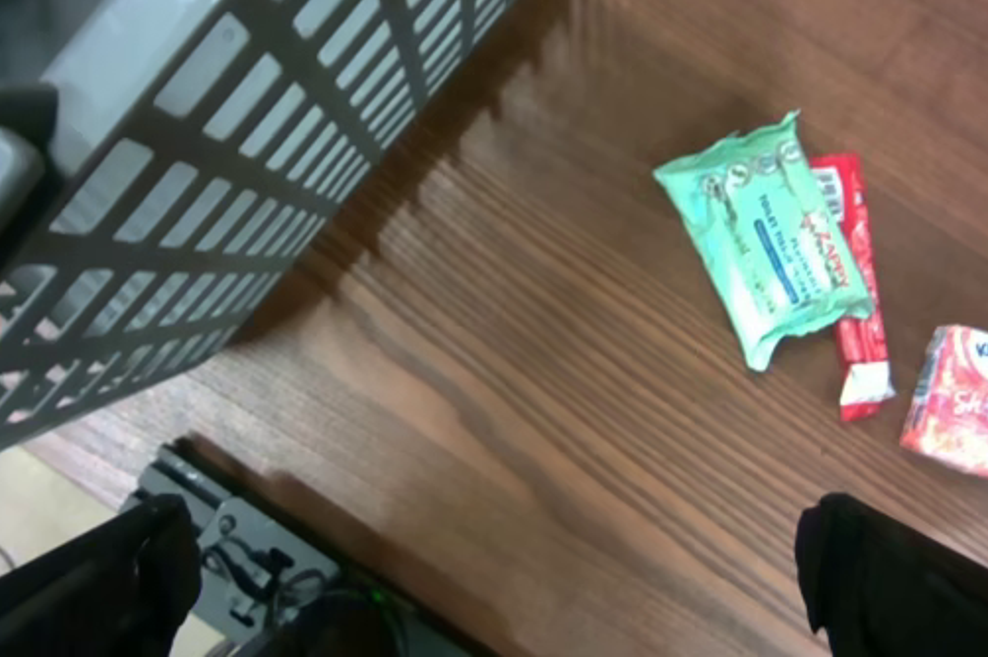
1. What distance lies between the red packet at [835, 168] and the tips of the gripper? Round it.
35 centimetres
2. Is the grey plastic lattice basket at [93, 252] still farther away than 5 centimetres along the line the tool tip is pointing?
yes
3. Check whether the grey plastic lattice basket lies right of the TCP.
no
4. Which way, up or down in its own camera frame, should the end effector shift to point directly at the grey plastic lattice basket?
up
